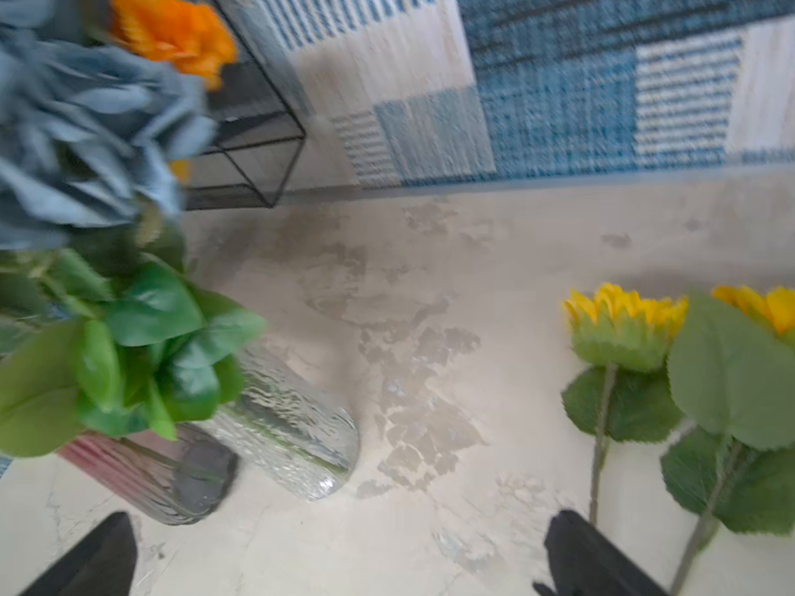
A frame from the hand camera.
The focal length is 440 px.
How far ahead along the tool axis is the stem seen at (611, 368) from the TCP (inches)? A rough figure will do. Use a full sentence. The gripper's remaining advance to be level with the stem seen at (611, 368) is 8in.
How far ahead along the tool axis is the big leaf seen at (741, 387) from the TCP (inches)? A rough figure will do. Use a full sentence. The gripper's remaining advance to be level with the big leaf seen at (741, 387) is 6in.
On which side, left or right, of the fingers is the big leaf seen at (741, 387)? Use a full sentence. To grasp the big leaf seen at (741, 387), the jaws have to slide right.
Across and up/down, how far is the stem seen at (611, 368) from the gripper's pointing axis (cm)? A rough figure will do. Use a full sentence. Aligning the claw with the stem seen at (611, 368) in the gripper's frame takes 20cm right and 10cm down.
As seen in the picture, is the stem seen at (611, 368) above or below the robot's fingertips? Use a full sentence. The stem seen at (611, 368) appears above the robot's fingertips in the picture.
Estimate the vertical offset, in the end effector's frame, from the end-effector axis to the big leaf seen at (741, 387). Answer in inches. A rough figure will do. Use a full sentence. The up/down offset of the big leaf seen at (741, 387) from the tool axis, in the gripper's own frame, is 3in down.
